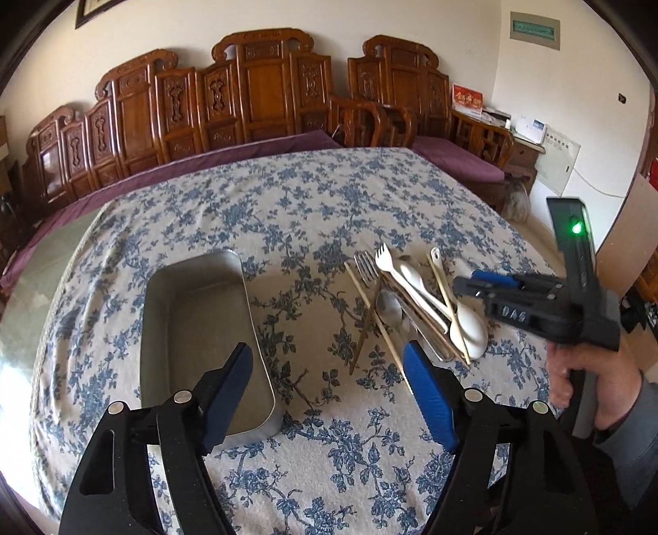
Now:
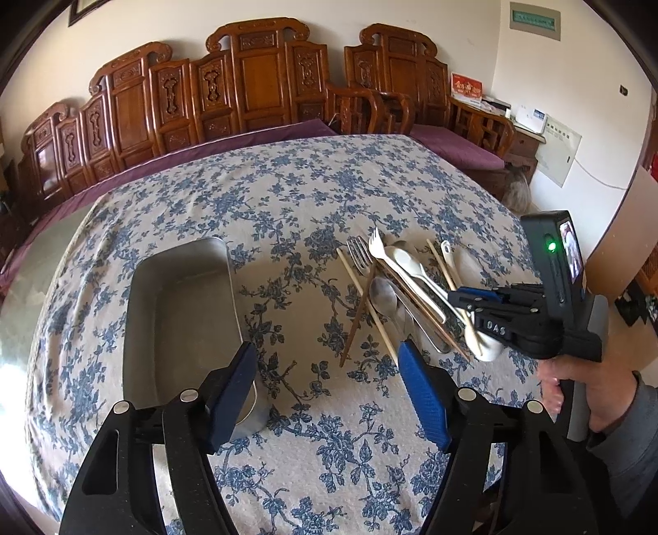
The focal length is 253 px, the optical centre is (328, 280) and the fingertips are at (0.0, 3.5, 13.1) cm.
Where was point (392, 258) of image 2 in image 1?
[398, 271]
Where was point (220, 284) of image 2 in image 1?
[232, 296]
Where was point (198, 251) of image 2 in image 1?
[210, 263]
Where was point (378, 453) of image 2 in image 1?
[385, 454]
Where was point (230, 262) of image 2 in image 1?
[244, 275]
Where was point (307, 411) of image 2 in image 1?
[319, 416]
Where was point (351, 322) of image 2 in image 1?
[359, 333]
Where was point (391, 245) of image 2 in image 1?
[397, 259]
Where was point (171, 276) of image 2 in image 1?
[184, 287]
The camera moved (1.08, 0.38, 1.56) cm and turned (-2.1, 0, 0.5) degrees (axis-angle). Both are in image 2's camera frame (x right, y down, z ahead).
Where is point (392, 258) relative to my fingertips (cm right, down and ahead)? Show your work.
Match in image 1: (398, 271)
Lens distortion: small
Without the rotation = (398, 271) rotated by (2.1, 0, -0.5) degrees = (398, 261)
Parallax in x = 398 - 392 = 6 px, too small to triangulate
Estimated depth ≈ 29.8 cm
Right of the camera = (x - centre x) * depth / focal length = (392 - 328) * 29.8 / 253 = 7.5 cm
Down from the camera = (y - centre y) * depth / focal length = (258 - 280) * 29.8 / 253 = -2.6 cm
Offset = (right, down, depth) - fingertips = (7.5, -2.6, 29.8) - (0.0, 3.5, 13.1) = (7.5, -6.1, 16.7) cm
Between the fingers? no
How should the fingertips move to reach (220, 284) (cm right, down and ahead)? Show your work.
Match in image 1: (232, 296)
Lens distortion: too large to triangulate
Estimated depth ≈ 28.8 cm
Right of the camera ≈ -13.2 cm
Down from the camera ≈ 0.6 cm
Offset = (right, down, depth) - fingertips = (-13.2, 0.6, 28.8) - (0.0, 3.5, 13.1) = (-13.2, -2.9, 15.7) cm
Between the fingers? no
